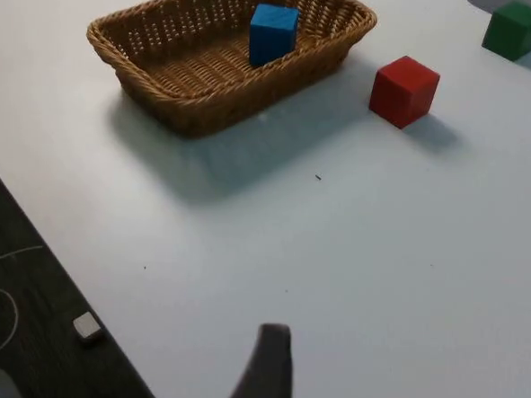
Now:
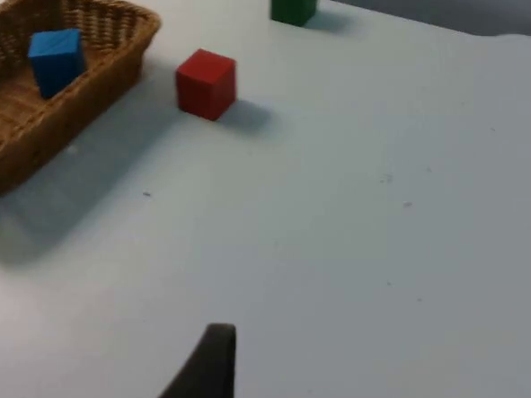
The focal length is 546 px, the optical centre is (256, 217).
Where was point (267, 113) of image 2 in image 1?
[455, 135]
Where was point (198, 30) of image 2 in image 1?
[405, 39]
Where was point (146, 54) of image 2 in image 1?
[352, 48]
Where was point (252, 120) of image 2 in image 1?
[438, 138]
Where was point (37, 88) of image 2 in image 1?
[247, 54]
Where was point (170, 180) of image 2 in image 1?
[343, 170]
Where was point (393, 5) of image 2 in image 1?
out of view
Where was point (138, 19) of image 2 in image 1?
[355, 14]
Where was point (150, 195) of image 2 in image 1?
[321, 179]
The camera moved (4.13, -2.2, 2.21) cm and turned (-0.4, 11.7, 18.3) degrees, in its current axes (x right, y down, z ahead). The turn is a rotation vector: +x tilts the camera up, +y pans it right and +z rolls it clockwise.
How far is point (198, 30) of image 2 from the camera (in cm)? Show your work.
Match in image 1: (405, 39)
Lens distortion: small
Without the rotation = (405, 39) rotated by (0.4, -11.7, -18.3) degrees = (230, 19)
Disparity in x = 230 - 198 = 32 px
Pixels from centre = 230 - 256 = -26 px
Depth = (focal length · move right - pixels from centre · move ahead) / disparity = (546 · 4.13 - (-26) · 2.21) / 32 = (2254.98 - (-57.46)) / 32 = 2312.44 / 32 = 72.3 cm
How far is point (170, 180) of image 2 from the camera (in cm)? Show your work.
Match in image 1: (343, 170)
Lens distortion: small
Without the rotation = (343, 170) rotated by (0.4, -11.7, -18.3) degrees = (213, 159)
Disparity in x = 213 - 170 = 43 px
Pixels from centre = 213 - 256 = -43 px
Depth = (focal length · move right - pixels from centre · move ahead) / disparity = (546 · 4.13 - (-43) · 2.21) / 43 = (2254.98 - (-95.03)) / 43 = 2350.01 / 43 = 54.7 cm
